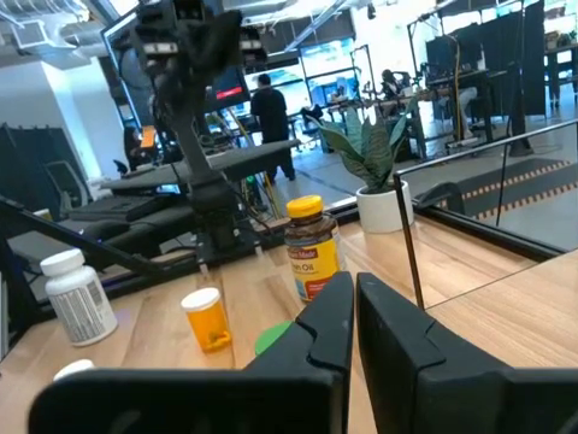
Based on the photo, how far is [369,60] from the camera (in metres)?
4.133

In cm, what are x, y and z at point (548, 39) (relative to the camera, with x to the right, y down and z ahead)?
(249.2, -170.7, 353.7)

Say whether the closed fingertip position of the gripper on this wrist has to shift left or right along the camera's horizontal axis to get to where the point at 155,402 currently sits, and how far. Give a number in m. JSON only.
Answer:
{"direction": "left", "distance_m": 0.032}

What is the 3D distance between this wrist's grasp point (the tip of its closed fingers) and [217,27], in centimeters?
43.9

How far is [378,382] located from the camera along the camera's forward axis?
78 millimetres

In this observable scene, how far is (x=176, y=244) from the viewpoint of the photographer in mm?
998

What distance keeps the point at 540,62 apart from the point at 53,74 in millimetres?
4637

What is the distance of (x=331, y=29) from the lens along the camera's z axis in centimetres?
433.3

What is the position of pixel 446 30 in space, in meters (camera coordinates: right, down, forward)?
(1.501, -1.774, 3.605)

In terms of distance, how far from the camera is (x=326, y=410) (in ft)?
0.117

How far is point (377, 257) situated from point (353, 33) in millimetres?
4297

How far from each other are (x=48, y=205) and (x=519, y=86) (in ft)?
13.891

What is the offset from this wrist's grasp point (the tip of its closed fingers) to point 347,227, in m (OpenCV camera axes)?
(0.098, 0.001, 0.664)

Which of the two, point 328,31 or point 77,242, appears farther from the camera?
point 328,31

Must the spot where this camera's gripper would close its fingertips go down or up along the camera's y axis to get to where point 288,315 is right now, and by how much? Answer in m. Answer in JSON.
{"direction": "down", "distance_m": 0.108}

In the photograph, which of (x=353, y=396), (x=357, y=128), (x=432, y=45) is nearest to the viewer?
(x=353, y=396)

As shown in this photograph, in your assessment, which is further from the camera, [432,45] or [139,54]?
[432,45]

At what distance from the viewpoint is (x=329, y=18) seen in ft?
14.107

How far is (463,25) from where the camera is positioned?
3.317 metres

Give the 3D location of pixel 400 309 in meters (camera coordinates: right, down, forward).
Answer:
(0.023, 0.019, 0.078)

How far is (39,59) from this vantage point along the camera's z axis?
420.7cm

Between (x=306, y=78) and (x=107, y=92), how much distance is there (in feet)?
7.069

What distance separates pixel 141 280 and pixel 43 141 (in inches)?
154.06

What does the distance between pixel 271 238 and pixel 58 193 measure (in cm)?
356.0

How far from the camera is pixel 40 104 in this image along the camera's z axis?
420.3 centimetres

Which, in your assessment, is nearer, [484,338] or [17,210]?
[484,338]

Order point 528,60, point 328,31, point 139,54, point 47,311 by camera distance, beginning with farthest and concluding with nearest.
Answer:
1. point 328,31
2. point 528,60
3. point 47,311
4. point 139,54
